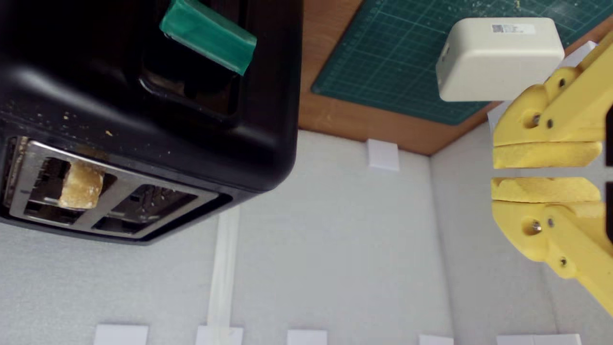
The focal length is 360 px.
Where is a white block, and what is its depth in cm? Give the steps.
Position in the image: (384, 159)
Opposite edges: (367, 152), (398, 157)
Apparent span = sqrt((398 - 367)^2 + (157 - 152)^2) = 31 px
Real span ≈ 7.2 cm
Distance from the camera = focal length * real span / apparent span = 360 * 7.2 / 31 = 83.6 cm
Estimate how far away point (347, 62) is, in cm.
58.4
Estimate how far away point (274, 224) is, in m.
0.667
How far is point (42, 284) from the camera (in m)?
0.518
